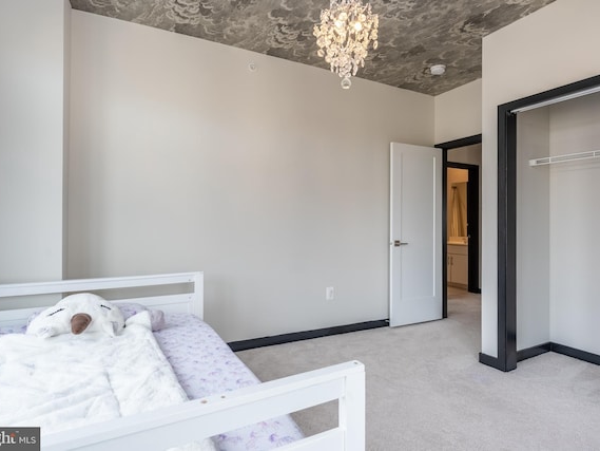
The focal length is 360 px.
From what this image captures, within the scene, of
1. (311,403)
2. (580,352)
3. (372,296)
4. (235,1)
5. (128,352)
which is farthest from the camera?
(372,296)

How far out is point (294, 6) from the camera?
2.49m

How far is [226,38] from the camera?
296cm

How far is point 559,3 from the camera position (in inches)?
96.7

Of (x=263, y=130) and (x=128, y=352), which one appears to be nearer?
(x=128, y=352)

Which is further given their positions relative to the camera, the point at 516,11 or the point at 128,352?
the point at 516,11

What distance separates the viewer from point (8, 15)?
2.17m

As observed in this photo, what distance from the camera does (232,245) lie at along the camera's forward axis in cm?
309

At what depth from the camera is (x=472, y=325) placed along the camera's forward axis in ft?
12.6

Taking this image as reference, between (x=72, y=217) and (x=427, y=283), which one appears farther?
(x=427, y=283)

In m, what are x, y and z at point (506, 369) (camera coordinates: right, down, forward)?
(1.55, 1.07, 2.64)

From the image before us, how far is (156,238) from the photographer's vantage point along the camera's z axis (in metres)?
2.81

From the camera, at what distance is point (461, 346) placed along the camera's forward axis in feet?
10.5

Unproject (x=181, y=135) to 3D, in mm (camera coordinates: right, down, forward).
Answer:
(-954, -725, 2886)

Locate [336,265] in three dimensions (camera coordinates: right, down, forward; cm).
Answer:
(38, 41, 359)

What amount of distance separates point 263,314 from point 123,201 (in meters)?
1.50

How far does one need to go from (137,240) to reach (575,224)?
359cm

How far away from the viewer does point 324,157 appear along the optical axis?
352 centimetres

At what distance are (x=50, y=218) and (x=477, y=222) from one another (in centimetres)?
564

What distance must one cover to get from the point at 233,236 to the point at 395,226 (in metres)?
1.78

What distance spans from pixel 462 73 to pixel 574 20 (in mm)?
1225

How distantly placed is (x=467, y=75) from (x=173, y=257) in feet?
11.0

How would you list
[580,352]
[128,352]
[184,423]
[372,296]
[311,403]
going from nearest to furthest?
[184,423], [311,403], [128,352], [580,352], [372,296]
